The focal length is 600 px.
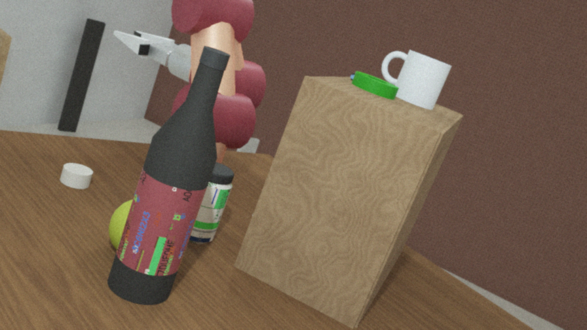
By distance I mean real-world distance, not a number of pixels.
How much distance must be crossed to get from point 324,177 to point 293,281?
15.7cm

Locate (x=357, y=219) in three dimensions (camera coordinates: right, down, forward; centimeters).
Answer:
(8.5, 7.2, 79.8)

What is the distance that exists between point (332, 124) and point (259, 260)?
0.224 meters

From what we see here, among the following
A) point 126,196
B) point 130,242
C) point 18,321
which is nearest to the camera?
point 18,321

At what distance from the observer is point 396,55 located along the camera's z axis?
101.4 cm

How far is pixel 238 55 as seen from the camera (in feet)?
3.789

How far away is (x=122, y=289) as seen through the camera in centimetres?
68.9

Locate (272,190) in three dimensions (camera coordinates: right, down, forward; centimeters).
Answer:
(-3.0, 3.6, 83.3)

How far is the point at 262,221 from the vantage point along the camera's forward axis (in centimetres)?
84.5

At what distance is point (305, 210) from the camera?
0.821 m

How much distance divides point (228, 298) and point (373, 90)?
371 mm

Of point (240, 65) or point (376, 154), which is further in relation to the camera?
point (240, 65)

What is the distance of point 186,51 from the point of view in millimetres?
1235

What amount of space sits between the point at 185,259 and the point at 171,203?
19.8 cm

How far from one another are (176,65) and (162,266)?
644 millimetres

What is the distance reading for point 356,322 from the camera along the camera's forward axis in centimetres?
82.3

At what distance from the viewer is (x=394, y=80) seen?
1020 mm

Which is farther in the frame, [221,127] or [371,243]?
[221,127]

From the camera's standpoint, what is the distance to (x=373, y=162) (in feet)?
2.562

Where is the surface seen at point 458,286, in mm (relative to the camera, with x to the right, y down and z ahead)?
(308, 228, 1123)

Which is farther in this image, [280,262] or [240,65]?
[240,65]

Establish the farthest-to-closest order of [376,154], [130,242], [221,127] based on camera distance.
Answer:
1. [221,127]
2. [376,154]
3. [130,242]

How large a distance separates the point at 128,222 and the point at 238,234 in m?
0.316
